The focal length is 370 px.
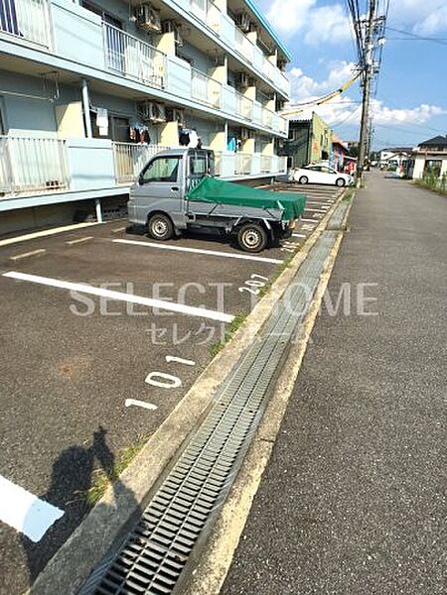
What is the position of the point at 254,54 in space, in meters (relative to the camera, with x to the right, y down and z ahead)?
(1.66, -12.92, 19.42)

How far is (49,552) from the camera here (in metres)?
1.75

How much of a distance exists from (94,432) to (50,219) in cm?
825

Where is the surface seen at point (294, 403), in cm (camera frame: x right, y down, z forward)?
(56, 83, 289)

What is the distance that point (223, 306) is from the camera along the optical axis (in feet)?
15.6

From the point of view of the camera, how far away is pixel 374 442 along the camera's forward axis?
2.47m

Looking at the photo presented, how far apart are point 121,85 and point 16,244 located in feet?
16.6

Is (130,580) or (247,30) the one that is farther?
(247,30)

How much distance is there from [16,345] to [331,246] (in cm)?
684

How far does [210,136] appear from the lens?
56.5 ft

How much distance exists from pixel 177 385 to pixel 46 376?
1140 millimetres

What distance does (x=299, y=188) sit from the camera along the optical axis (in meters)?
25.0

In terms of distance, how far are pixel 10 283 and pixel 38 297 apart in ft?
2.79

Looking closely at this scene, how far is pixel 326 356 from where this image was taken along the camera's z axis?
3594 millimetres

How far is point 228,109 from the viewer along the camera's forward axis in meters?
16.4

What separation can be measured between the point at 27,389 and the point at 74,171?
6690 mm

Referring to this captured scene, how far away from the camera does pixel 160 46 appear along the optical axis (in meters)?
12.1

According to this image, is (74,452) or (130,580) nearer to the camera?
(130,580)

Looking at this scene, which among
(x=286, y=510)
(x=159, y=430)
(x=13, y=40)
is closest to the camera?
(x=286, y=510)

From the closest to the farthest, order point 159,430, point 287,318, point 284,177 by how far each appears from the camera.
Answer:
1. point 159,430
2. point 287,318
3. point 284,177

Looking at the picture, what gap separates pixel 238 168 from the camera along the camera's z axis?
688 inches

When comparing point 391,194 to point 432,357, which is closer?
point 432,357

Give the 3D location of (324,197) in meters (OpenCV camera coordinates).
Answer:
(5.47, -5.42, 19.89)
